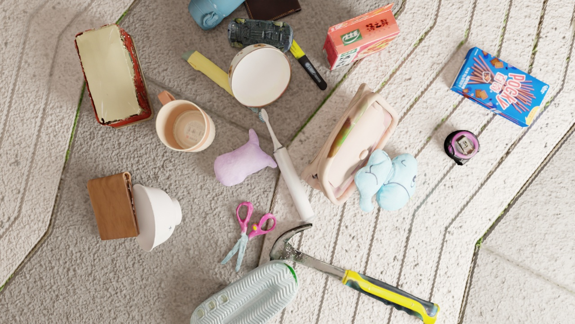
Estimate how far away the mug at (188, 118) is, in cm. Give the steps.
Opposite edges: (158, 94), (207, 147)
Actual span parallel to the image plane: about 12.6 cm
Apparent span = sqrt((207 - 158)^2 + (147 - 94)^2) = 72 px
Focal length: about 410 px
Depth = focal length * actual span / apparent span = 410 * 12.6 / 72 = 71.8 cm
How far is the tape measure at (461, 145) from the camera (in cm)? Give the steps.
Opposite edges: (448, 155), (474, 134)
Actual span parallel to the image plane: about 6.2 cm
Apparent span = sqrt((474 - 448)^2 + (155 - 134)^2) = 33 px
Depth = focal length * actual span / apparent span = 410 * 6.2 / 33 = 77.0 cm
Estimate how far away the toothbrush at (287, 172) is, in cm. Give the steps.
Opposite edges: (261, 109), (310, 220)
Actual span parallel to the image plane: about 22.2 cm
Apparent span = sqrt((310 - 261)^2 + (220 - 109)^2) = 121 px
Depth = focal length * actual span / apparent span = 410 * 22.2 / 121 = 75.2 cm
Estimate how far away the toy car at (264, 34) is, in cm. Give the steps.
Opposite edges: (228, 31), (293, 37)
Actual span parallel to the image plane: about 11.9 cm
Apparent span = sqrt((293 - 228)^2 + (37 - 31)^2) = 65 px
Depth = focal length * actual span / apparent span = 410 * 11.9 / 65 = 75.1 cm
